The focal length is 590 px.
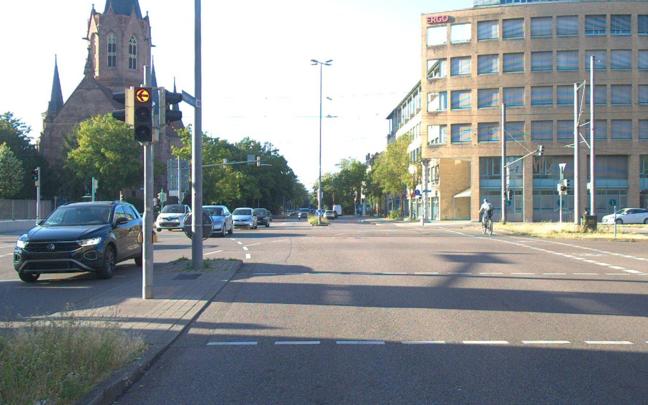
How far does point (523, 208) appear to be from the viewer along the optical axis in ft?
208

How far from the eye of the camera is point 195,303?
8.91 metres

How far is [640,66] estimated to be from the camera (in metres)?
62.1

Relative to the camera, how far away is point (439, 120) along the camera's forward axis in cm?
6562

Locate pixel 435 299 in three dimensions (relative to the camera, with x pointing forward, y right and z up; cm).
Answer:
(919, 173, -144)

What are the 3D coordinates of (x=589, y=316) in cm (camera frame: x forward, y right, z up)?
(796, 360, -148)

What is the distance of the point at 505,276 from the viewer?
12189 millimetres

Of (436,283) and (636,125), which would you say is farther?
(636,125)

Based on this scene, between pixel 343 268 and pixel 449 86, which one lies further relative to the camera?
pixel 449 86

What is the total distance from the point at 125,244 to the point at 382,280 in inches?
232

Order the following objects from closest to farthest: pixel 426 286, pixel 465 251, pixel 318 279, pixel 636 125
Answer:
pixel 426 286 < pixel 318 279 < pixel 465 251 < pixel 636 125

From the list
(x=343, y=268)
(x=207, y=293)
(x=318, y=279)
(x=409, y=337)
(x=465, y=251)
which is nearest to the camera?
(x=409, y=337)

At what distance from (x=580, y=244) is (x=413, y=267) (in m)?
9.90

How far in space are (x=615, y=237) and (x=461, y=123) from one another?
42.0 m

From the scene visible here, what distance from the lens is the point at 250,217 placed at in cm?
4078

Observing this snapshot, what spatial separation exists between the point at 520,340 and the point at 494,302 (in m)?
2.41

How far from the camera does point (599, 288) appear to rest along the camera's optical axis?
10533 mm

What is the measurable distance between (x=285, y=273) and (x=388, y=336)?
606 centimetres

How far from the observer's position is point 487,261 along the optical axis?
49.0 ft

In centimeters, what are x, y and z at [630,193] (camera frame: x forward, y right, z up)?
(6188, 3235, 86)

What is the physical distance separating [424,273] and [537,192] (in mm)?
56215

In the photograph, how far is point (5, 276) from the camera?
13.6 meters

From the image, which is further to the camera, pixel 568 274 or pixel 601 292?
pixel 568 274
